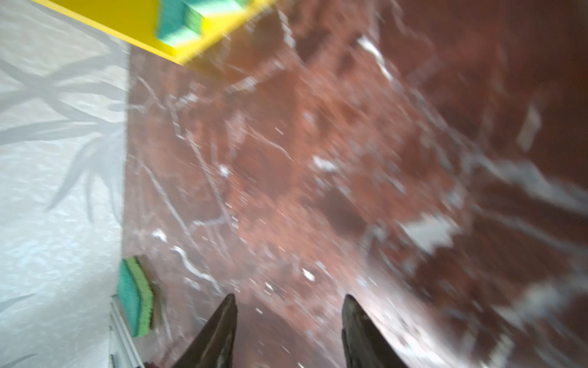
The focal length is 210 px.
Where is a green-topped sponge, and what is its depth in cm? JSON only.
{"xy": [135, 294], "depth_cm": 32.9}
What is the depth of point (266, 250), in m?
0.170
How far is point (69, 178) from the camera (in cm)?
43.5
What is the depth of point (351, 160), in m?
0.125
